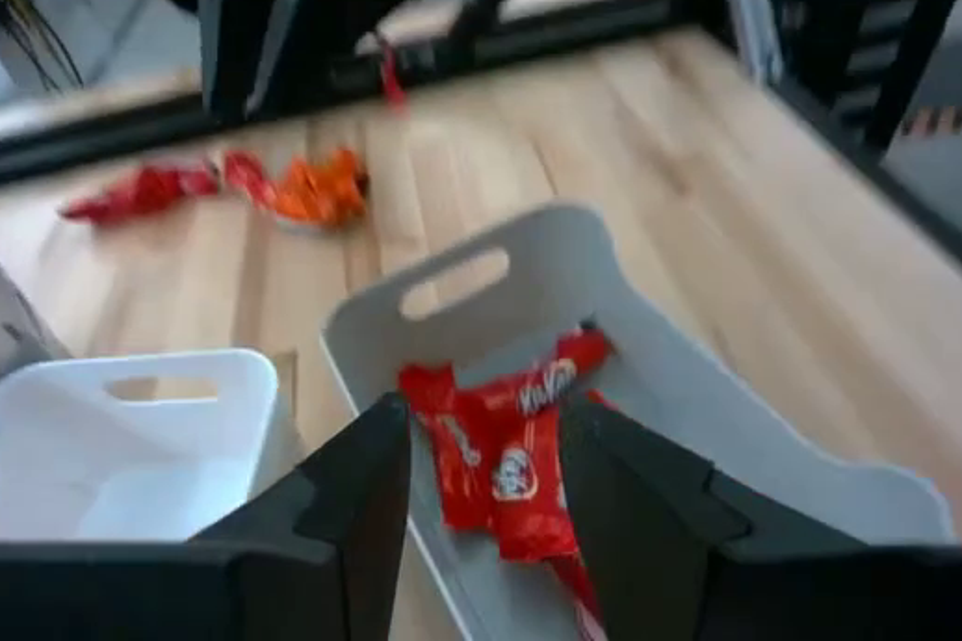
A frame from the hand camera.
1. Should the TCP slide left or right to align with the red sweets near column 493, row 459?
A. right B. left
A.
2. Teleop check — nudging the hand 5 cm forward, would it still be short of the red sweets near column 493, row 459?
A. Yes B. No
A.
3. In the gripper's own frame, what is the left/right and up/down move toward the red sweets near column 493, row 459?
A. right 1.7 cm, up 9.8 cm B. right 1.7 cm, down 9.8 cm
B.
